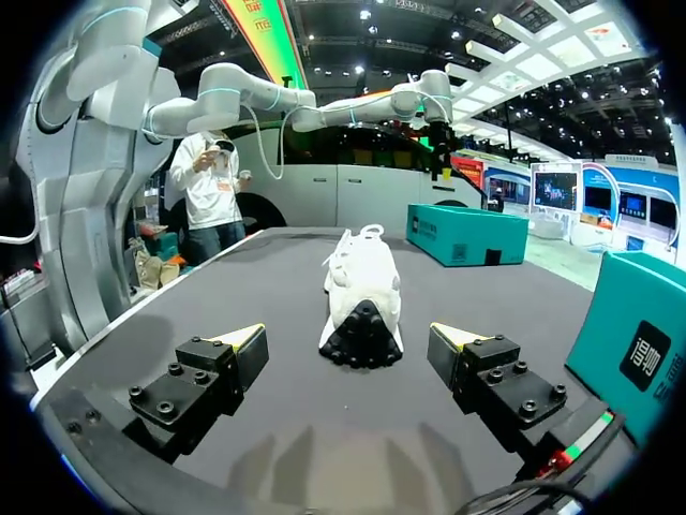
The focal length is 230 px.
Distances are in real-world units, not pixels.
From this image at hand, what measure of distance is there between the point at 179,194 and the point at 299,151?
1.80 metres

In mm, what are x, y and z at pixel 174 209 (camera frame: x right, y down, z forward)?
(-2424, -518, 2464)

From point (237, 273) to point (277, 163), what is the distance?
2473 millimetres

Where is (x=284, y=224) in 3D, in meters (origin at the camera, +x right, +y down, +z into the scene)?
(-0.797, -0.279, 2.777)

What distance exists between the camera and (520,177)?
550.9 centimetres

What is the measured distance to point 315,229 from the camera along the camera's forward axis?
1.09 metres

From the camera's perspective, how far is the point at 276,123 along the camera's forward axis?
2516mm

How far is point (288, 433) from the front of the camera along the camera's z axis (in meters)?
0.13

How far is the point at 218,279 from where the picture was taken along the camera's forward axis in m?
0.43

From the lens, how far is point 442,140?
59.5 cm

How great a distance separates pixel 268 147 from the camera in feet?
8.36

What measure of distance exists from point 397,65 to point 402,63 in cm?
16.4

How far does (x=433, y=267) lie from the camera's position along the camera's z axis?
53.5 cm

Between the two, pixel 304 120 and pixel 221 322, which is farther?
pixel 304 120

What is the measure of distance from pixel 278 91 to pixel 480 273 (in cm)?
79.9

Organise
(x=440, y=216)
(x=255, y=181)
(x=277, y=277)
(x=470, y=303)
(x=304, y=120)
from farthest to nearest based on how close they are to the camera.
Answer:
(x=255, y=181)
(x=304, y=120)
(x=440, y=216)
(x=277, y=277)
(x=470, y=303)

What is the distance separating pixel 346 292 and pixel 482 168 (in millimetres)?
7319

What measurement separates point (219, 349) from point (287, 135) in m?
2.96

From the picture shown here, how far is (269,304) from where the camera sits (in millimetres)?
341

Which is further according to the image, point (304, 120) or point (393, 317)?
point (304, 120)

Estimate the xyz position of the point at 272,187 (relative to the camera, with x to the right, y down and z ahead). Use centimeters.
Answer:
(-93.1, -73.9, 264.4)

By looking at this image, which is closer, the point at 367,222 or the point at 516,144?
the point at 367,222

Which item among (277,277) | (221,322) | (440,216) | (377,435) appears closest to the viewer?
(377,435)
